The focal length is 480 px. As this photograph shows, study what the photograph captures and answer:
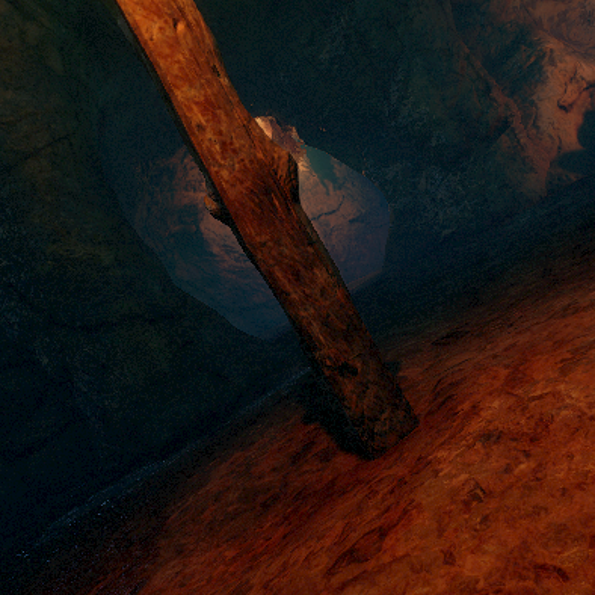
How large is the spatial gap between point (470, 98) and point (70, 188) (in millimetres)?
6015

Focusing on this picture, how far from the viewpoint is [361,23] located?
7.25 meters

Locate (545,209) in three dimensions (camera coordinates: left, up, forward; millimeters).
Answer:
(-3586, 1276, 6518)

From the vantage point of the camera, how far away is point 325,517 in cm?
180

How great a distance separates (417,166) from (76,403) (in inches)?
276

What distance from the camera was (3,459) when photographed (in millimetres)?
6252

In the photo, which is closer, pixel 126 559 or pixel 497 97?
pixel 126 559

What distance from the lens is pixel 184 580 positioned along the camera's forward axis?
2114mm

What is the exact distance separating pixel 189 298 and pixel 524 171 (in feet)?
18.1

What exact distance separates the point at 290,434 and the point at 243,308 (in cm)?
1224

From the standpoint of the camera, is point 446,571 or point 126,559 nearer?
point 446,571

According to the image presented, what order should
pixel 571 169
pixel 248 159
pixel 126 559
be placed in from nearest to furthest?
pixel 248 159, pixel 126 559, pixel 571 169

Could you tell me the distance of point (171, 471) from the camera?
399 cm

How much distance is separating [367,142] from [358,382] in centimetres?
890

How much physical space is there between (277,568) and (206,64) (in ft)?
6.32

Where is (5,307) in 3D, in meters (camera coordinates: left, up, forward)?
(3.28, -0.11, 6.05)

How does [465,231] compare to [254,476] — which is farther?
[465,231]

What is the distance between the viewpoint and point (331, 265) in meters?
2.34

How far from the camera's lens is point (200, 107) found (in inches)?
79.5

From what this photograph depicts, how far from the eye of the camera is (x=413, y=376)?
9.42 ft

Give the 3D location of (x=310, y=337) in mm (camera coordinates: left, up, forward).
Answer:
(-65, -166, 2040)

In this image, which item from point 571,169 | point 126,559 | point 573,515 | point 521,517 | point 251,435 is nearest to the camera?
point 573,515

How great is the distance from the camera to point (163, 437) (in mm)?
5457
